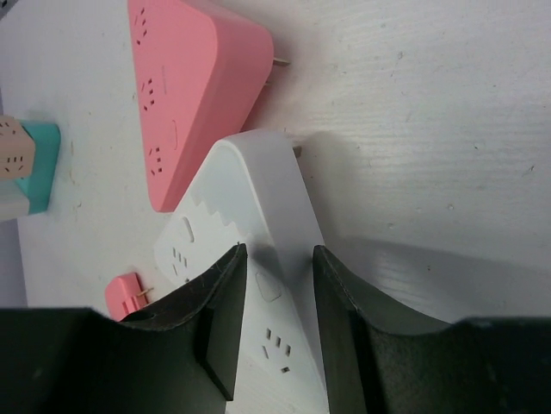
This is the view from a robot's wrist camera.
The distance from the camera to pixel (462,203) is 13.3 centimetres.
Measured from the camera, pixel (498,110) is 12.1 centimetres away.
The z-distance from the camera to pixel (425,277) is 14.6 centimetres.
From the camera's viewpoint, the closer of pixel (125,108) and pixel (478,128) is pixel (478,128).
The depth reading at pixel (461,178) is 13.2 centimetres.
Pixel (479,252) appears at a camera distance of 13.1 centimetres.
